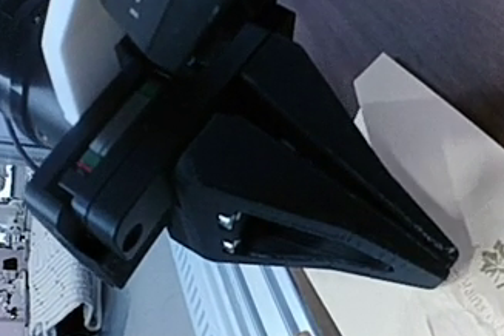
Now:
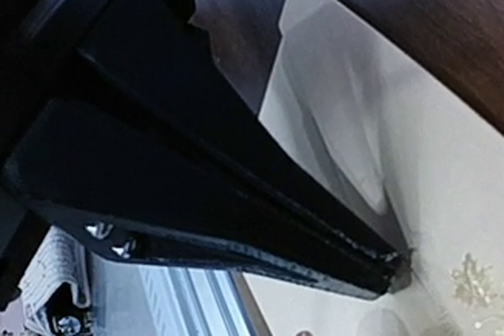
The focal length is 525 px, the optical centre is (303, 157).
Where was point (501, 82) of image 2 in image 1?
out of view
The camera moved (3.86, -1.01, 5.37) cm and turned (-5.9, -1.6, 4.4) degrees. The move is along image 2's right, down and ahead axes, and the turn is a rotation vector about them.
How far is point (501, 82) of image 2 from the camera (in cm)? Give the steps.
In image 1: out of view, so can't triangulate
Depth ≈ 9.1 cm
